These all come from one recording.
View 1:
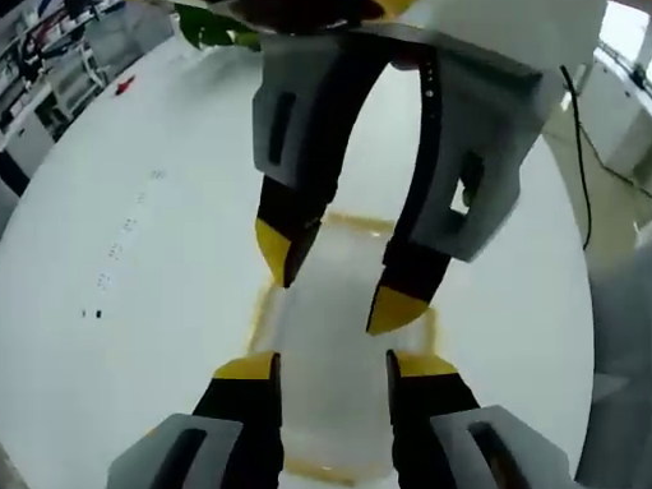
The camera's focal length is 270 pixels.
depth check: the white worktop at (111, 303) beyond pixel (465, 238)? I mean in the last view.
Yes
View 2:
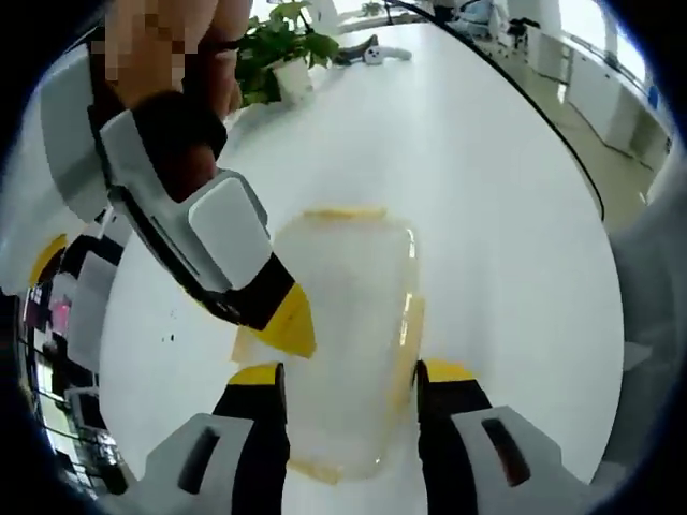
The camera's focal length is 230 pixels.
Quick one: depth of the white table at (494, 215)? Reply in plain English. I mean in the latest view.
I'd estimate 198 millimetres.
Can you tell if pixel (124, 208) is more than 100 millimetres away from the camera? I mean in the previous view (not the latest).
Yes
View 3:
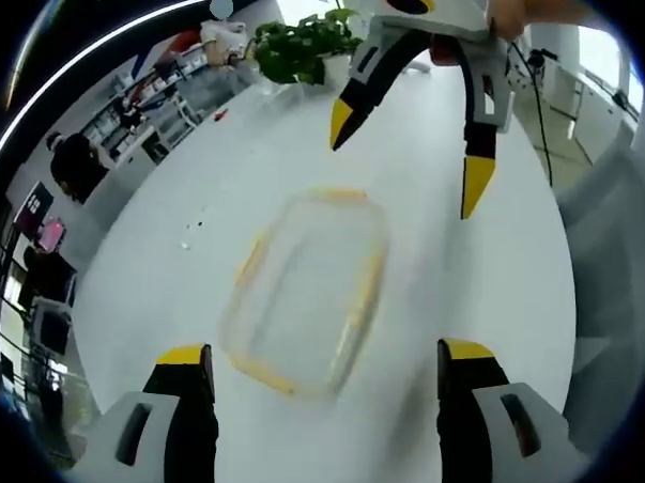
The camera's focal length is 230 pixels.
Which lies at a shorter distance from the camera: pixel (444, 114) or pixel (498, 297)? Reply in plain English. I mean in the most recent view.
Pixel (498, 297), by the look of it.
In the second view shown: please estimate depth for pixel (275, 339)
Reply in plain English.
Around 81 millimetres.
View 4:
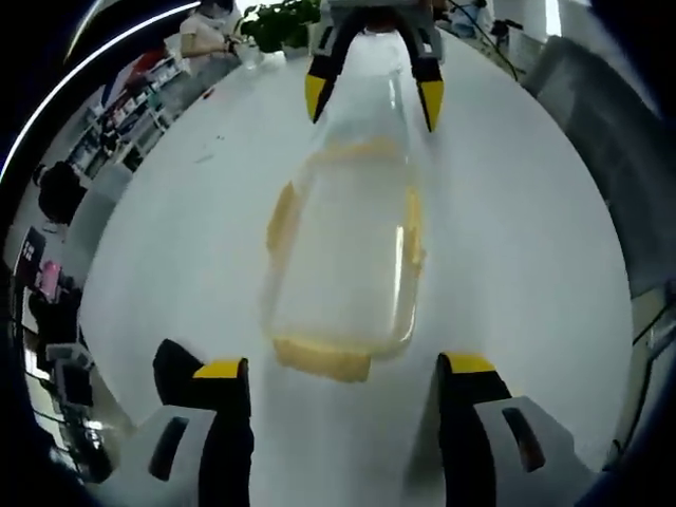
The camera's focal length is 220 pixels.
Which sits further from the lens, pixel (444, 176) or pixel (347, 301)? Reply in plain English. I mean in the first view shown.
Pixel (347, 301) is further.
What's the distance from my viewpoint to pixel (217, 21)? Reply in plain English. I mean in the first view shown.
It's roughly 346 millimetres from the lens.
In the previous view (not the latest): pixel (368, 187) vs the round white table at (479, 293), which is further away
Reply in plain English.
I think pixel (368, 187).
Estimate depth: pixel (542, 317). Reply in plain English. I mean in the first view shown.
The depth is 213 millimetres.
